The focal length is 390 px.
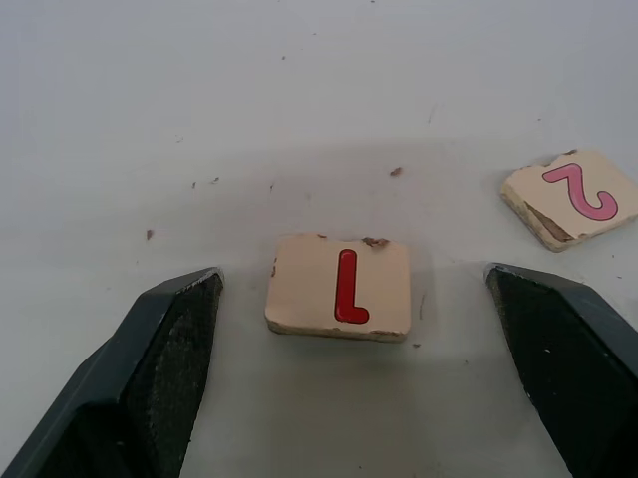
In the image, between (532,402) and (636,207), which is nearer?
(532,402)

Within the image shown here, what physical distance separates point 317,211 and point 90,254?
65mm

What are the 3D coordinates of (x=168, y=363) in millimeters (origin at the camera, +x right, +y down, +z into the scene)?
(-26, 22, 68)

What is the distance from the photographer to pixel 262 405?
8.6 cm

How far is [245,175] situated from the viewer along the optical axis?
0.404 feet

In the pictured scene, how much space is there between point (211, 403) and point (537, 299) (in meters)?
0.07

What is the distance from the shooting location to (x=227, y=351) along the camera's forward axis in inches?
3.68

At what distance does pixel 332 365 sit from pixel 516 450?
0.04 meters

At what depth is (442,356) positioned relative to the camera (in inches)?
3.60

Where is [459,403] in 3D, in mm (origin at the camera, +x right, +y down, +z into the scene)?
(31, 36, 86)

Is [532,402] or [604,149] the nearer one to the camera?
[532,402]

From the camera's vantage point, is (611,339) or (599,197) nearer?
(611,339)

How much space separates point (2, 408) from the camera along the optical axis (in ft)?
0.28

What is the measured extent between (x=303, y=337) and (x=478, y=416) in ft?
0.14

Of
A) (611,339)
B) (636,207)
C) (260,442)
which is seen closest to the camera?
(611,339)

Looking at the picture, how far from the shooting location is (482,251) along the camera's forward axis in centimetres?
10.6

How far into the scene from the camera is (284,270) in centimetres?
9.9

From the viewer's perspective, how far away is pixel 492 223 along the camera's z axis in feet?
0.36

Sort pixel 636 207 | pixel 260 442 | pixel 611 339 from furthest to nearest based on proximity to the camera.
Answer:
pixel 636 207 → pixel 260 442 → pixel 611 339

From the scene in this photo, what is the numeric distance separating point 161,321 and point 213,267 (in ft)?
0.12

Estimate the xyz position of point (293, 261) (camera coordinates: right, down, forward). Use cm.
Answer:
(-0.7, 0.6, 10.0)

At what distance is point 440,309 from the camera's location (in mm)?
98

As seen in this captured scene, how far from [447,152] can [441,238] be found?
0.109ft
